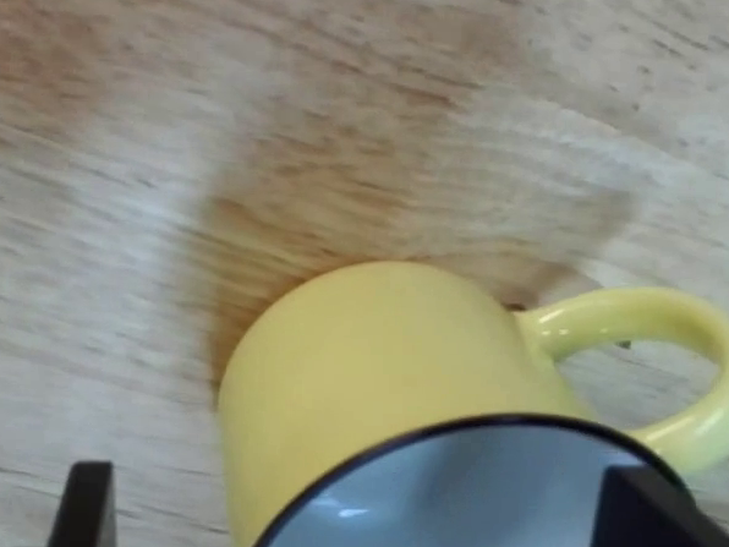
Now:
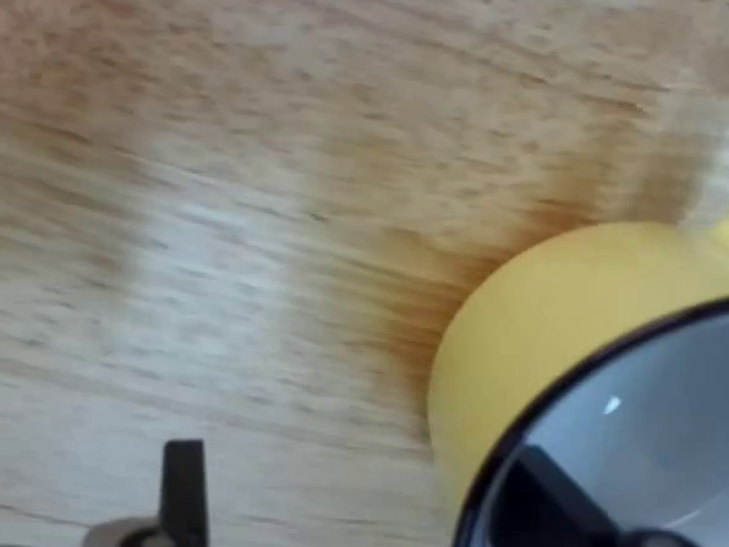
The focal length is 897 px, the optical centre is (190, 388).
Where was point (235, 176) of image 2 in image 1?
[64, 138]
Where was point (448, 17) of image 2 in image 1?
[264, 2]
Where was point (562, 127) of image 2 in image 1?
[377, 115]
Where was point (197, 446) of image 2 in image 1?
moved
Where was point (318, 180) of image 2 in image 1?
[144, 147]
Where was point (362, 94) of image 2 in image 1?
[184, 69]
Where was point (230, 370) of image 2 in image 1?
[65, 319]
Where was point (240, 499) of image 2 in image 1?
[78, 442]
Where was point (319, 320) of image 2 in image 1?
[149, 279]
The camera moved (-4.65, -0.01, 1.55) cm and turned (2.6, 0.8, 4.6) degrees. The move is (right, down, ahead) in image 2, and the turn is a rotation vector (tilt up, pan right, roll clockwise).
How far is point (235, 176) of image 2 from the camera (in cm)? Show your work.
In image 1: (64, 138)
Lens distortion: small
Corrected for the turn = (64, 138) rotated by (-2.6, -0.8, -4.6) degrees = (35, 192)
Shift in x = 35 - 235 = -200 px
Pixels from centre = 35 - 190 = -155 px
Depth = (focal length · move right - pixels from centre · move ahead) / shift = (897 · (-4.65) - (-155) · 1.55) / (-200) = (-4171.05 - (-240.25)) / (-200) = -3930.8 / (-200) = 19.7 cm
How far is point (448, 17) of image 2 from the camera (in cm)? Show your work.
In image 1: (264, 2)
Lens distortion: small
Corrected for the turn = (264, 2) rotated by (-2.6, -0.8, -4.6) degrees = (221, 46)
Shift in x = 221 - 448 = -227 px
Pixels from centre = 221 - 190 = 31 px
Depth = (focal length · move right - pixels from centre · move ahead) / shift = (897 · (-4.65) - 31 · 1.55) / (-227) = (-4171.05 - 48.05) / (-227) = -4219.1 / (-227) = 18.6 cm
